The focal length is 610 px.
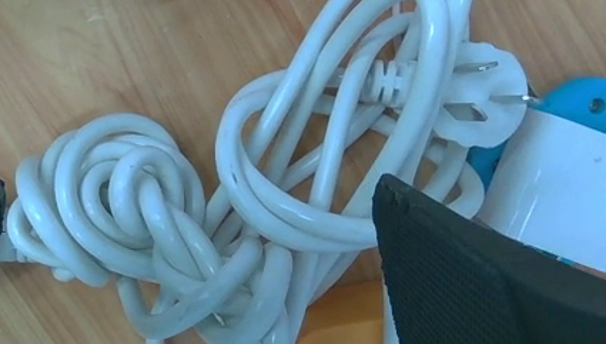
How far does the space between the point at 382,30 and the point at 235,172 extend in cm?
7.5

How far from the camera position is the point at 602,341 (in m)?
0.07

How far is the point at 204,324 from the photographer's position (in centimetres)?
17.9

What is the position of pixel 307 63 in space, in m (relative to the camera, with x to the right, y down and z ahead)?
(0.001, -0.035, 0.198)

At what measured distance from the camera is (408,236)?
12.8 centimetres

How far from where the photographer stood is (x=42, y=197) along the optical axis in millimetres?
187

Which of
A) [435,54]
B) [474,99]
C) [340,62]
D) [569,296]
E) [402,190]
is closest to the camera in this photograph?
[569,296]

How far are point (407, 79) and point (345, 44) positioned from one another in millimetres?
22

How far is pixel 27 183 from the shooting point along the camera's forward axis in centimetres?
18.7

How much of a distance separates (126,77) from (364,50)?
90 mm

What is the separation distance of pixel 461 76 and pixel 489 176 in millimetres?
49

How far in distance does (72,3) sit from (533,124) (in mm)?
168

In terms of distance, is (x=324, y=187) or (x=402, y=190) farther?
(x=324, y=187)

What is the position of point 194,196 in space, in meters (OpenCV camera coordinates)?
(-0.037, 0.008, 0.206)

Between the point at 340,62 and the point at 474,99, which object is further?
the point at 340,62

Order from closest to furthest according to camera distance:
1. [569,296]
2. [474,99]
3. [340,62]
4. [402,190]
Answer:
[569,296] → [402,190] → [474,99] → [340,62]

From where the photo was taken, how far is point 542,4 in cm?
23.9

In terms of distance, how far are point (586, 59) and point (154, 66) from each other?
0.16 metres

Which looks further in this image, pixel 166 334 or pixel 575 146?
pixel 575 146

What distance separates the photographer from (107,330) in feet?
0.82

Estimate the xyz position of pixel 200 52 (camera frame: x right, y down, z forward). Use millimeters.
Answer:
(-39, -46, 228)

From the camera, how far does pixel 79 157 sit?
7.52 inches

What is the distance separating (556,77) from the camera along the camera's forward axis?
24.6 centimetres
